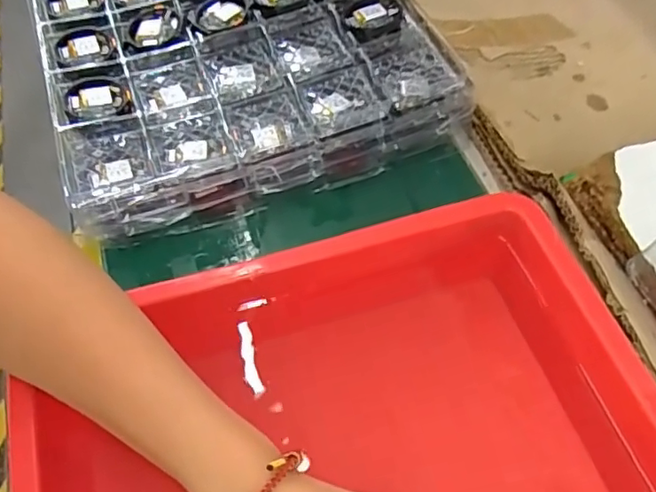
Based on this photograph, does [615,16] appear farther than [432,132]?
Yes

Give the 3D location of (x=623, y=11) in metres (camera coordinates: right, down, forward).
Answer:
(0.262, -0.207, 0.558)

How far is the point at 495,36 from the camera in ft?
1.690

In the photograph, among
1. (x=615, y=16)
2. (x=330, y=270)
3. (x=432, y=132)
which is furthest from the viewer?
(x=615, y=16)

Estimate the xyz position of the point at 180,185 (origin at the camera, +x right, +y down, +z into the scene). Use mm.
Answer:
(-103, -40, 404)

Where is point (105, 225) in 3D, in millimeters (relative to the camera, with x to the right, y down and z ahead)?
(-150, -12, 388)

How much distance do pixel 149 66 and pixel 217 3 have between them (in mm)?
86

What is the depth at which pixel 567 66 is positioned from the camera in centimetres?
50.7

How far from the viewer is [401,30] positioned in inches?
19.04

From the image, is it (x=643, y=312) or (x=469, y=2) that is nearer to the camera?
(x=643, y=312)

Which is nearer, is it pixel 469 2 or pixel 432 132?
pixel 432 132

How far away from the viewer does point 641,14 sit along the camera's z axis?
0.550 m

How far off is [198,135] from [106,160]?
0.228 ft

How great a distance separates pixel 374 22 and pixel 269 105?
11.2 centimetres

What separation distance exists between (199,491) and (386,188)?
299 millimetres

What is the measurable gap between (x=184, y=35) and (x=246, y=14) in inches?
2.13

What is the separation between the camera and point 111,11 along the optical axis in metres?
0.515

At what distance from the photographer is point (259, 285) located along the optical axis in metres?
0.311

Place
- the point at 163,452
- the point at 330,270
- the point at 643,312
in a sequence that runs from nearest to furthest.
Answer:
the point at 163,452, the point at 330,270, the point at 643,312

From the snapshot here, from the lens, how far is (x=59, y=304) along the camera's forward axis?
0.246 metres

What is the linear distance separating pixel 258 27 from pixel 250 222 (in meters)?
0.176

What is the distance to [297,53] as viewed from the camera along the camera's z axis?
1.606ft

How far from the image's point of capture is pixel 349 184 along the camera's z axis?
0.446 m
